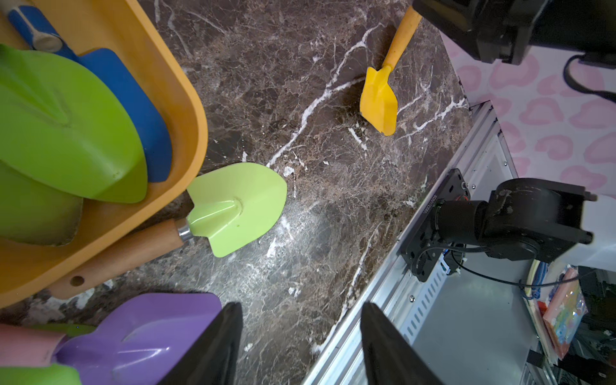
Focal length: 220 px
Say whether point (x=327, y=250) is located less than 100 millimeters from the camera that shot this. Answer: No
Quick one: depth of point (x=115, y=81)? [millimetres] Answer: Approx. 161 millimeters
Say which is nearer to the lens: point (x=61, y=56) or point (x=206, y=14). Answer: Point (x=61, y=56)
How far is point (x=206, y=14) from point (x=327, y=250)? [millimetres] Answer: Approx. 265 millimeters
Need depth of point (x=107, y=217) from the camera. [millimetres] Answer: Approx. 163 millimeters
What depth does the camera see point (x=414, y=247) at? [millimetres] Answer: Approx. 327 millimeters
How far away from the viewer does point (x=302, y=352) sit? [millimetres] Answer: Approx. 245 millimeters
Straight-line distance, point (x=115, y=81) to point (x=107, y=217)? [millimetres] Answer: Approx. 96 millimeters
